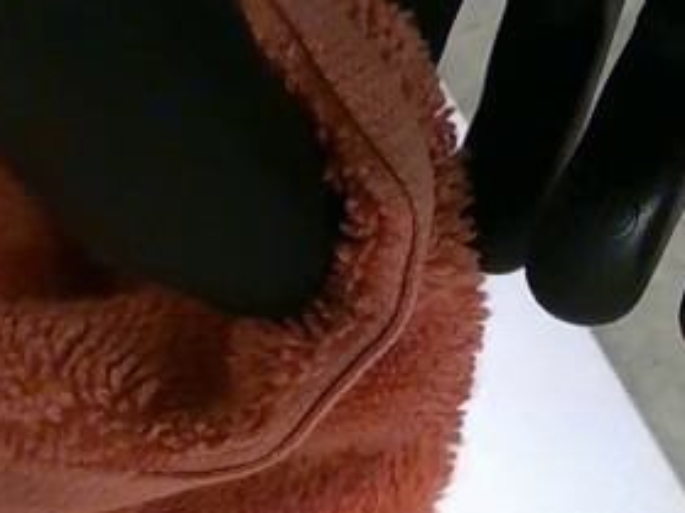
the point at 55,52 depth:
70 mm
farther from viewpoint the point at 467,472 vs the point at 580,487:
the point at 580,487
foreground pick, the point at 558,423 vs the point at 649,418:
the point at 558,423
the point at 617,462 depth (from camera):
512 mm
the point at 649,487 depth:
537 mm
